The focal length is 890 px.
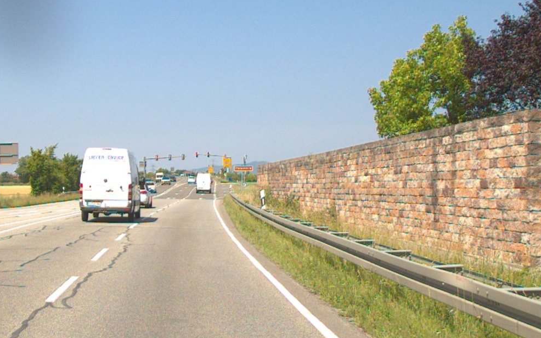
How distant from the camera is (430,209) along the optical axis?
58.1 ft

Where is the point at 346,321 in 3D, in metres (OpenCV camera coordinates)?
(0.86, 1.65, 10.18)

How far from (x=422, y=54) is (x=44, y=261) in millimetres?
11050

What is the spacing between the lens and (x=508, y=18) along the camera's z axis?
2075 centimetres

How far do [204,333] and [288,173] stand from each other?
26817 mm

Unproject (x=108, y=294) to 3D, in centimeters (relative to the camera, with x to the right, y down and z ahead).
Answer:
(-219, 164, 1191)

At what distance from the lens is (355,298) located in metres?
11.6

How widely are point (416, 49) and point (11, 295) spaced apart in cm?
1398

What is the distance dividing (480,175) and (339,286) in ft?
12.8

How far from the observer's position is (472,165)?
15.5 meters

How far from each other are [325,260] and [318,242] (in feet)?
2.31

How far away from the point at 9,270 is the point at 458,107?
1239cm

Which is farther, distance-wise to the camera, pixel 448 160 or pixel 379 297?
pixel 448 160

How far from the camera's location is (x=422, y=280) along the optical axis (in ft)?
30.7

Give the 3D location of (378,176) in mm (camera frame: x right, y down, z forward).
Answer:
(2575, 173, 21661)

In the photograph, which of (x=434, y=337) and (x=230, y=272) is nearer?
(x=434, y=337)

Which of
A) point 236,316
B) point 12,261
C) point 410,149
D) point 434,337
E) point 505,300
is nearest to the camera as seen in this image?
point 505,300

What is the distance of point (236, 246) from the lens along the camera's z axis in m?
21.9

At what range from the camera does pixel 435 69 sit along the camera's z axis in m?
22.1

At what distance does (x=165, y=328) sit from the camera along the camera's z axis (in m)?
9.22

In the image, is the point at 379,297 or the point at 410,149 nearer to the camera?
the point at 379,297

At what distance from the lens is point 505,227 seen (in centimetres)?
1409

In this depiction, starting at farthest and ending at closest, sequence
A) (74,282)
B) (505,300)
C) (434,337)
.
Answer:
(74,282), (434,337), (505,300)
